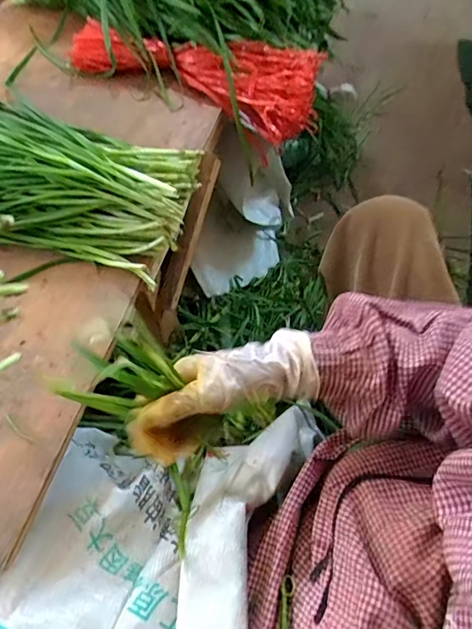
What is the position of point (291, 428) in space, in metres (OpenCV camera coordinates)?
(0.071, 0.144, 0.551)

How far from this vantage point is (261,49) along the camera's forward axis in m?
0.554

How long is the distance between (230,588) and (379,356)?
0.735ft

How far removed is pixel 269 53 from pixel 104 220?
0.303m

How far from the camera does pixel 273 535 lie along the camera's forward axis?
15.64 inches

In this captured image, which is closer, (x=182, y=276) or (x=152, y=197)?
(x=152, y=197)

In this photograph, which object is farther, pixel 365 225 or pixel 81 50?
pixel 81 50

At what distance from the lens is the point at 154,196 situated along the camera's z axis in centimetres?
43.3

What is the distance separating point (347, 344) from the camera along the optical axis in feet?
1.156

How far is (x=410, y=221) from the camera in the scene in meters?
0.512

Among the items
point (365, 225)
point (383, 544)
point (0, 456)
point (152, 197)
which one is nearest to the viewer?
point (383, 544)

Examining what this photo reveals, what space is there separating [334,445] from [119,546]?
0.766 ft

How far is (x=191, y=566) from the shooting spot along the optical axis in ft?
1.224

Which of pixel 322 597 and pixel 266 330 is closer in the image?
pixel 322 597

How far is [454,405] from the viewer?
0.290 meters

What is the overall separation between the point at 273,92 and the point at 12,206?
33.2cm

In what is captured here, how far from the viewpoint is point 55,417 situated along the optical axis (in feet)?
1.285

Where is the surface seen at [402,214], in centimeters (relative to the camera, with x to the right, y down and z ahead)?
(19.1, -11.5, 50.3)

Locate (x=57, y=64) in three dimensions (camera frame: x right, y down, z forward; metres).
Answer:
(-0.253, -0.354, 0.630)

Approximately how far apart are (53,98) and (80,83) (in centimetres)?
4.4

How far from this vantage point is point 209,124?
57.8 centimetres

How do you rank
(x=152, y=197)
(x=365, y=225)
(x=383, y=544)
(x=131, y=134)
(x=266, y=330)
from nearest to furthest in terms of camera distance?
(x=383, y=544) < (x=152, y=197) < (x=365, y=225) < (x=131, y=134) < (x=266, y=330)

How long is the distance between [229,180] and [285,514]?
1.552 ft
